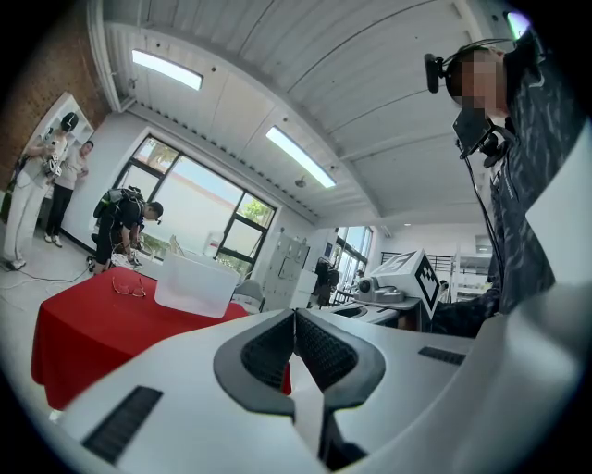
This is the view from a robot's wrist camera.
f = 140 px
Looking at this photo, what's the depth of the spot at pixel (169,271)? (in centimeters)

45.0 cm

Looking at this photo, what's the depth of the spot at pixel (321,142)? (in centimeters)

154.7 cm

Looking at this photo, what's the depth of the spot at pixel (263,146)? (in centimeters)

216.2 cm

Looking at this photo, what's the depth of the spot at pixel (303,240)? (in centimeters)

349.8 cm

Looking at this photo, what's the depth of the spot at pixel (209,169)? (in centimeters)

269.2 cm

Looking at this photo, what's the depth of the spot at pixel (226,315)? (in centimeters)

66.0 cm

